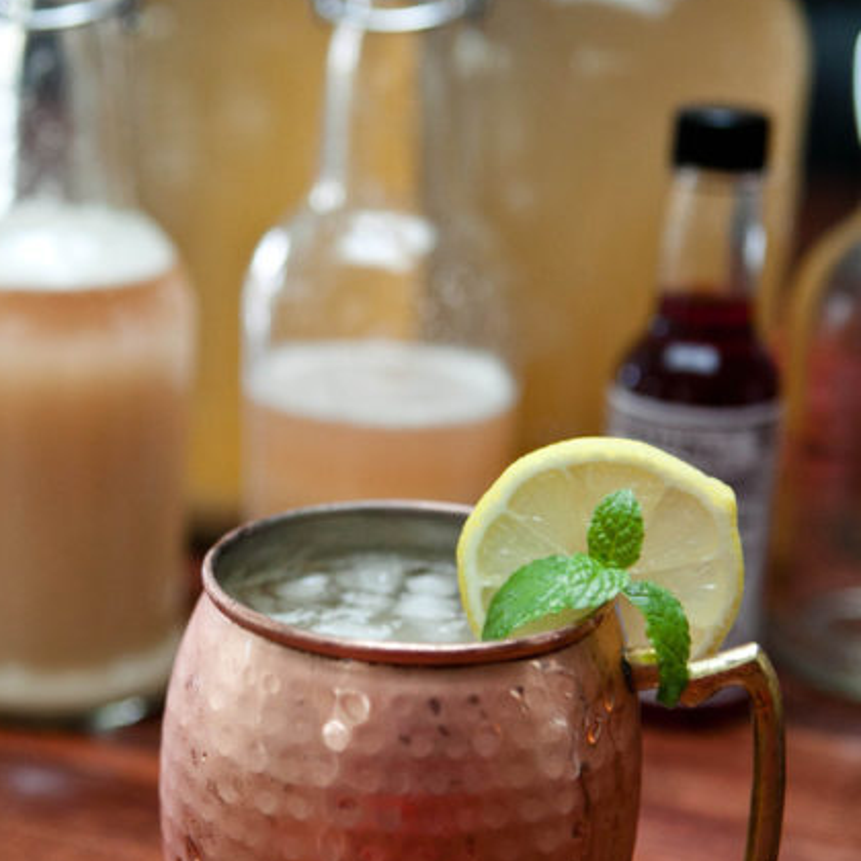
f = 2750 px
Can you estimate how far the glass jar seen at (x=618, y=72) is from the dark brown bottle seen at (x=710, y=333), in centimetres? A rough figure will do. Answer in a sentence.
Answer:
The glass jar seen at (x=618, y=72) lies at a distance from the dark brown bottle seen at (x=710, y=333) of about 11 centimetres.
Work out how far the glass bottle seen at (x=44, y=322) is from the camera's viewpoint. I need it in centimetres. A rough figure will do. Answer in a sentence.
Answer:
The glass bottle seen at (x=44, y=322) is at a depth of 77 centimetres.
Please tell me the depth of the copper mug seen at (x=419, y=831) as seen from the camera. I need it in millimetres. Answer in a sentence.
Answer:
The distance from the camera to the copper mug seen at (x=419, y=831) is 584 millimetres.
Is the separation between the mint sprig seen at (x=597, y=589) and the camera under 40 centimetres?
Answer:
no
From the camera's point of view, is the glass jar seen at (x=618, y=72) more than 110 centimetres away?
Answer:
no
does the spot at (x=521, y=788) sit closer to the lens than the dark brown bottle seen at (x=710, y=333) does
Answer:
yes
